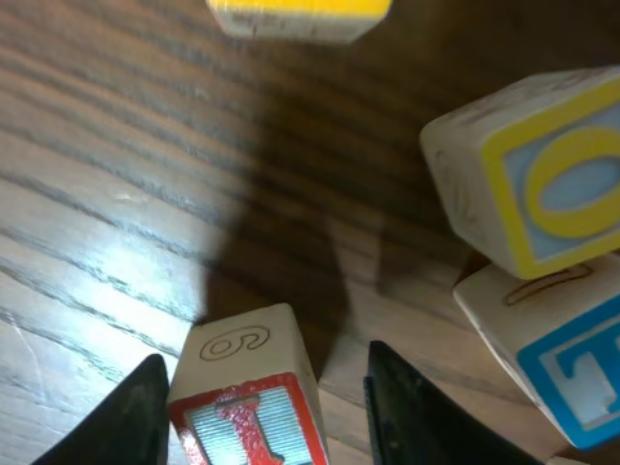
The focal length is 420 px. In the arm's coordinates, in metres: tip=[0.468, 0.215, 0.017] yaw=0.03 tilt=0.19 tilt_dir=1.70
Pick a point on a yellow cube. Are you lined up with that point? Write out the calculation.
Yellow cube: at (550, 155)
Where the gripper would land: (254, 384)
Offset right in the image ≈ 0.051 m
Offset up in the image ≈ 0.053 m
Image right, in the arm's axes = (cos(yaw), sin(yaw)) = (cos(0.03), sin(0.03)) = (1.000, 0.030)
Image up, in the arm's axes = (-sin(yaw), cos(yaw)) = (-0.030, 1.000)
Move = offset right · image right + offset up · image up = 0.051 · (1.000, 0.030) + 0.053 · (-0.030, 1.000) = (0.049, 0.055) m
Goal = tip + move = (0.468, 0.215) + (0.049, 0.055) = (0.517, 0.270) m
Distance to move = √(0.049² + 0.055²) = 0.074 m
Lined up (within 0.02 m)? 0.074 ≥ 0.02, so no
